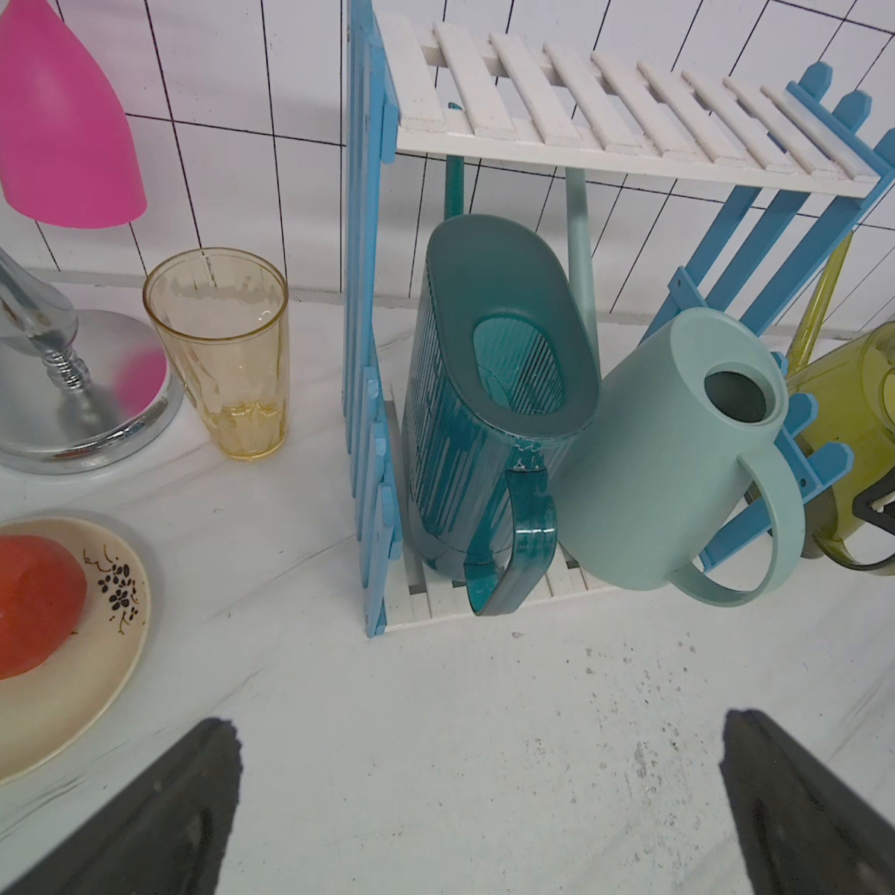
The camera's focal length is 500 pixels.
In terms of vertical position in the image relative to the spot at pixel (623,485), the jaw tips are further down.
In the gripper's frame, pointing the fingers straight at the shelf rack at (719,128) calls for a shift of 136 mm to the right and 109 mm up.
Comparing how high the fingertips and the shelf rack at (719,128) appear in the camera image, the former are lower.
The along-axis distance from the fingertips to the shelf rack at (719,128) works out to 241 mm.
